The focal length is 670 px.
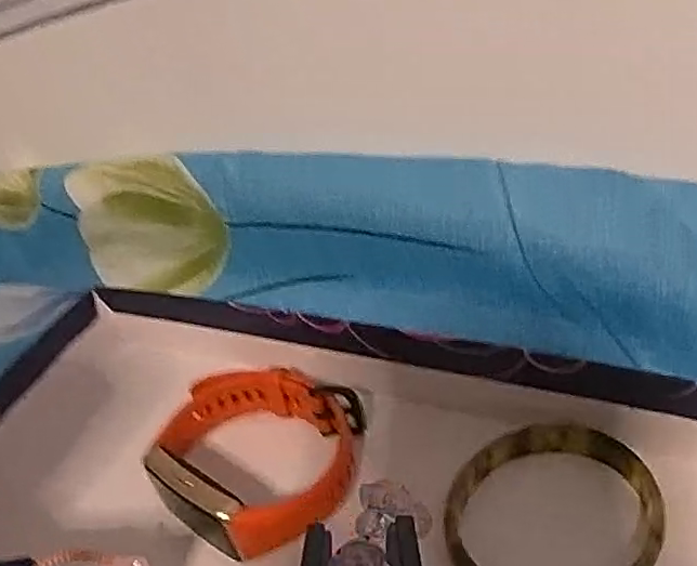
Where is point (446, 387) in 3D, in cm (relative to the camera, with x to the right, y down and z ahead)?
(3.1, 3.3, 20.6)

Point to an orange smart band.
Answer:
(259, 471)

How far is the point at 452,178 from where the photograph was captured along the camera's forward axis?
0.865ft

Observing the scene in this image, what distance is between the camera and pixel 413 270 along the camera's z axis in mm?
276

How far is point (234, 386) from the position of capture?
224 mm

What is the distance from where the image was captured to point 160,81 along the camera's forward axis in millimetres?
323

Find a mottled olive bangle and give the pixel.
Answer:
(551, 536)

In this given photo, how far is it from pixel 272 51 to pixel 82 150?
0.164 m

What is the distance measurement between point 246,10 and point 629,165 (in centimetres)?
17.3

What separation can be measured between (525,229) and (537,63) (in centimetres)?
6.4

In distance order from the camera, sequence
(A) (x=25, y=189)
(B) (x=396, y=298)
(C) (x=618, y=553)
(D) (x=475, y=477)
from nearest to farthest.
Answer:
1. (C) (x=618, y=553)
2. (D) (x=475, y=477)
3. (B) (x=396, y=298)
4. (A) (x=25, y=189)

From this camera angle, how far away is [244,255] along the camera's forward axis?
0.327 m

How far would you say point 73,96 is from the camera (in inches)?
14.18

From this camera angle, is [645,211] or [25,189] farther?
[25,189]

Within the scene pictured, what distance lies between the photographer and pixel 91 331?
27.8 centimetres

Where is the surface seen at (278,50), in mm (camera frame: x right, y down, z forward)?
(-31, -104, 282)

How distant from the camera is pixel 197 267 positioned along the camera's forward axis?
0.349 m

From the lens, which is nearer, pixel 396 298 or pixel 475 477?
pixel 475 477

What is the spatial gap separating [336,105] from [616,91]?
0.120 m
